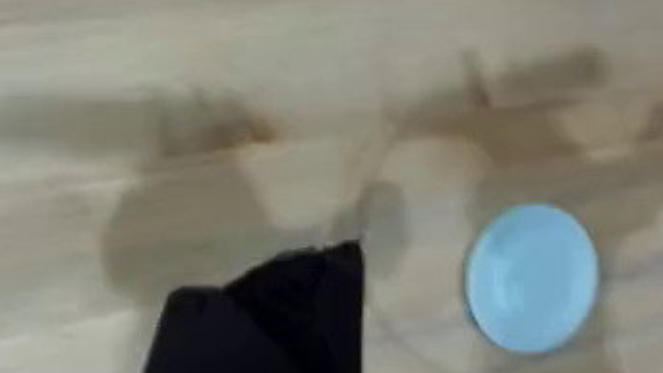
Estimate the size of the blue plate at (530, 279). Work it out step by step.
Real size ≈ 11.2 cm
Opposite edges: (532, 205), (532, 352)
Apparent size = 352 - 205 = 147 px
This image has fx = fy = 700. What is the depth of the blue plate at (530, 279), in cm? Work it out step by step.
Depth = focal length × real size / apparent size = 700 × 11.2 / 147 = 53.3 cm
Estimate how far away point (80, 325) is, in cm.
43.1
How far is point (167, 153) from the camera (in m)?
0.446
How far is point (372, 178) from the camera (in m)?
0.495
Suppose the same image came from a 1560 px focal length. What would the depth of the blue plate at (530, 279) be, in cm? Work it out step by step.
Depth = focal length × real size / apparent size = 1560 × 11.2 / 147 = 118.9 cm
